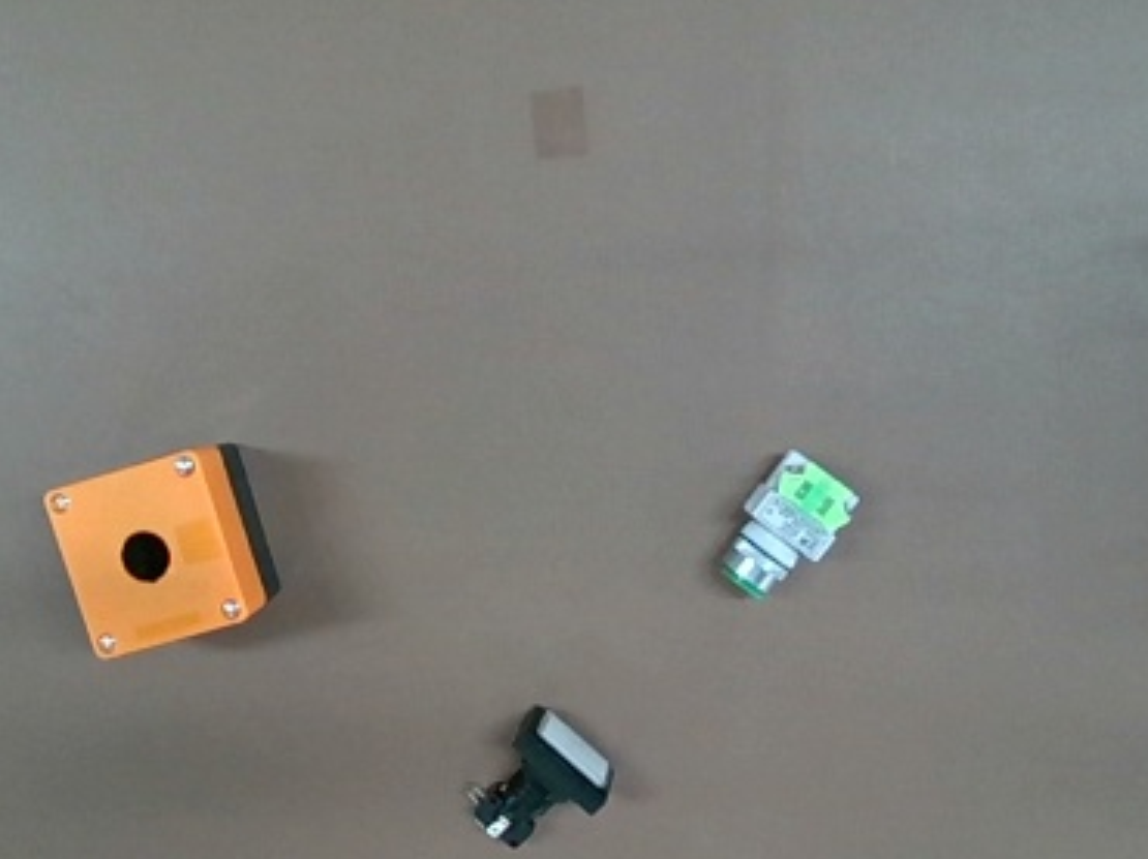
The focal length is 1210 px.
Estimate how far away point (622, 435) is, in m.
0.556
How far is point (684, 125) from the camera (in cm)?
53.3
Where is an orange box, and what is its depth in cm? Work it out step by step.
Location: (162, 544)
Edge pixels: (138, 466), (191, 634)
Span in the image = √((191 − 138)² + (634 − 466)²) = 176 px
True span ≈ 7.5 cm
Distance = focal length × true span ÷ span in the image = 1210 × 7.5 ÷ 176 = 51.6 cm
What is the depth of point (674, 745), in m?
0.578
